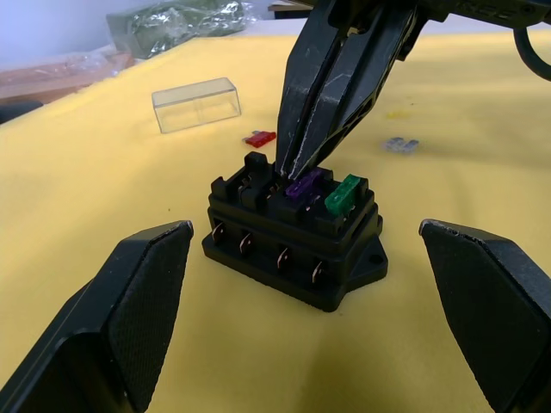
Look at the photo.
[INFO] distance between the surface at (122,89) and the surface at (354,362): 40 centimeters.
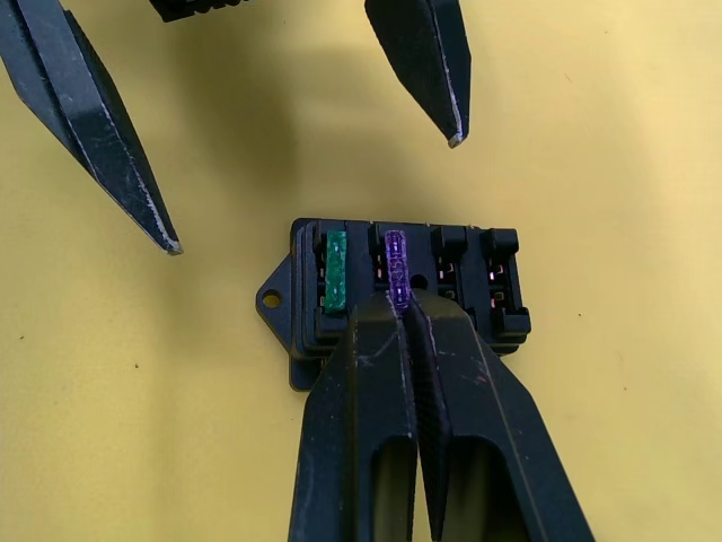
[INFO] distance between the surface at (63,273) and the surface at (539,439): 12 centimeters.
